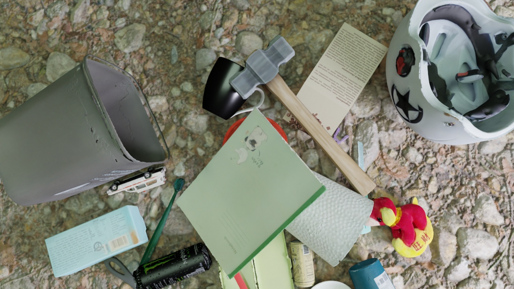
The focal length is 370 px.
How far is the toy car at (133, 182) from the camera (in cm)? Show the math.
Opposite edges: (106, 193), (166, 170)
True size ≈ 12.3 cm
Size in the image = sqrt((166 - 106)^2 + (193 - 170)^2) = 64 px
Distance from the camera = focal length * true size / size in the image = 370 * 12.3 / 64 = 71.1 cm
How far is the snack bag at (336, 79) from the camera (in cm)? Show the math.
Opposite edges: (367, 35), (314, 116)
True size ≈ 18.3 cm
Size in the image = sqrt((367 - 314)^2 + (116 - 35)^2) = 97 px
Distance from the camera = focal length * true size / size in the image = 370 * 18.3 / 97 = 69.8 cm
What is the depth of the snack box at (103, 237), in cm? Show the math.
Opposite edges: (50, 260), (144, 220)
True size ≈ 19.2 cm
Size in the image = sqrt((144 - 50)^2 + (260 - 220)^2) = 102 px
Distance from the camera = focal length * true size / size in the image = 370 * 19.2 / 102 = 69.6 cm
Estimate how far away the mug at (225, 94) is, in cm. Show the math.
Opposite edges: (239, 64), (214, 114)
True size ≈ 10.7 cm
Size in the image = sqrt((239 - 214)^2 + (114 - 64)^2) = 56 px
Distance from the camera = focal length * true size / size in the image = 370 * 10.7 / 56 = 70.7 cm
